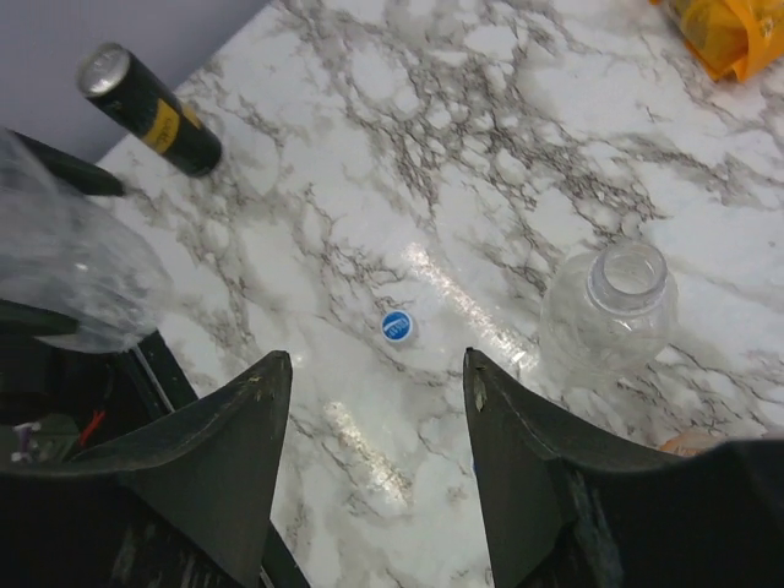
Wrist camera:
If we want the blue cap located at [396, 325] and the snack packet located at [733, 36] less likely to touch, which way should the snack packet located at [733, 36] be nudged sideways in the picture, right or left?
A. left
B. right
B
Assuming the lens faces south, is the blue cap located at [396, 325] west or east of the snack packet located at [733, 36]?
A. west
B. east
B
